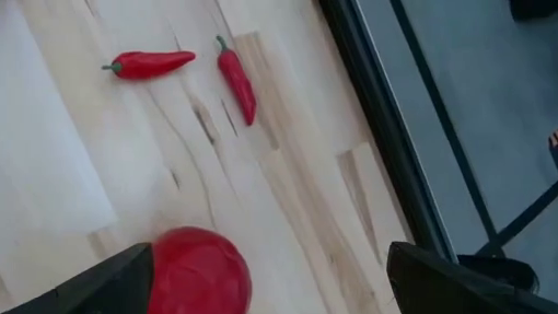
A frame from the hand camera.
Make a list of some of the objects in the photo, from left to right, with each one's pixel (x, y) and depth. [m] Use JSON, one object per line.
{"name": "red chili pepper", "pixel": [130, 65], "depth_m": 0.225}
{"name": "red chili pepper", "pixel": [229, 62], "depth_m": 0.256}

